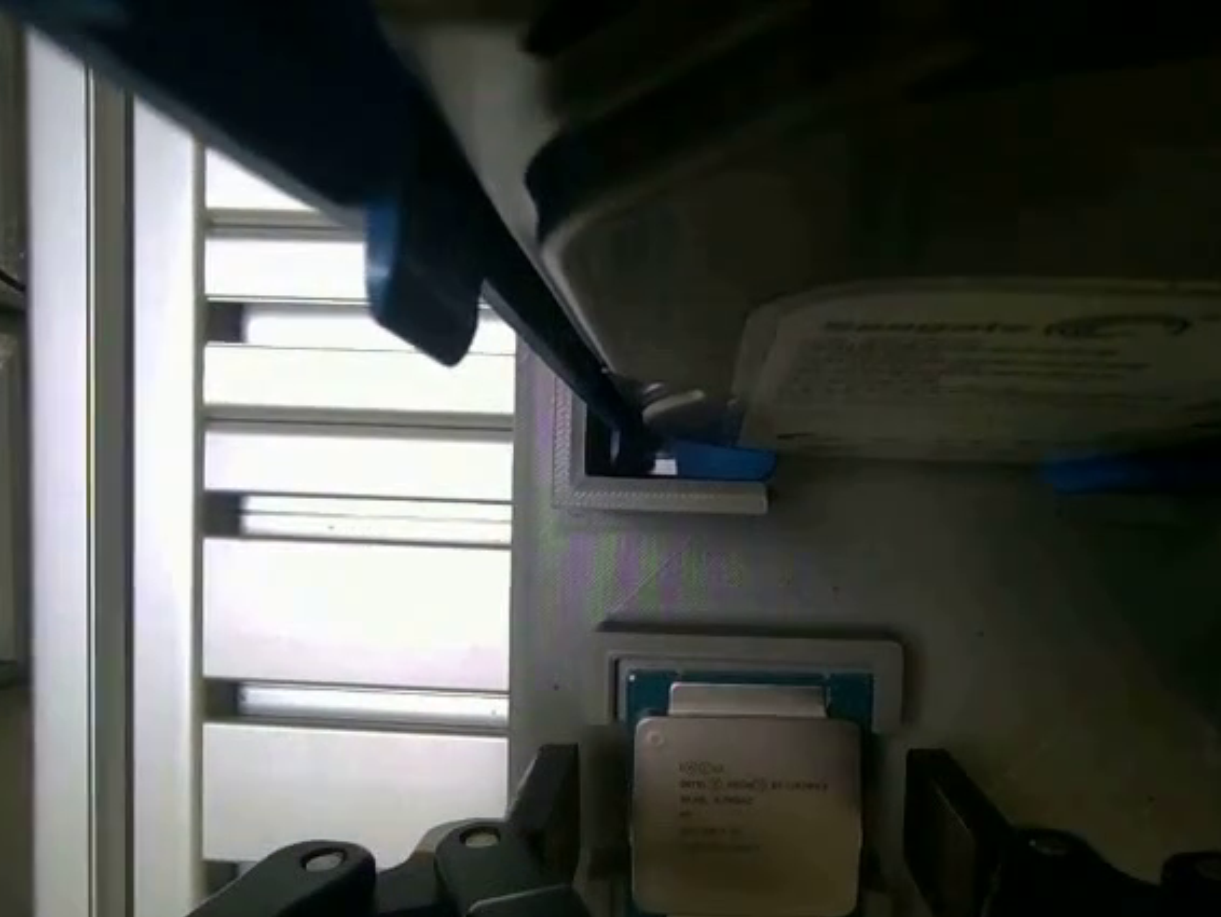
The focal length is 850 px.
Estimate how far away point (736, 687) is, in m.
0.158
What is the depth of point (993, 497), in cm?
16.4
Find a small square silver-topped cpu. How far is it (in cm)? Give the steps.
Location: (743, 799)
Edges: (633, 817), (859, 817)
Apparent size = 859 - 633 = 226 px
Real size ~ 4.2 cm
Depth = focal length * real size / apparent size = 850 * 4.2 / 226 = 15.8 cm
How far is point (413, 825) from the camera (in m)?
0.179
